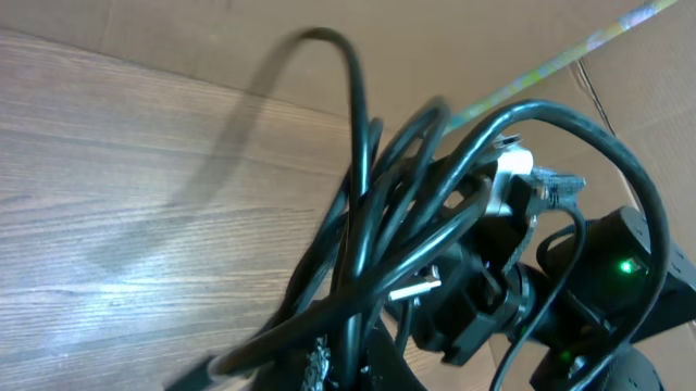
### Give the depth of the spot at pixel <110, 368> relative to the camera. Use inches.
17.4 inches or so.

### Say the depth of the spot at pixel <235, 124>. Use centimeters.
Roughly 69.6 centimeters from the viewpoint.

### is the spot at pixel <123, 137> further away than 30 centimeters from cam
yes

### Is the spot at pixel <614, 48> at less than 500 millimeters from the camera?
no

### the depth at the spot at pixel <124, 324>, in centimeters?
Roughly 46.8 centimeters.

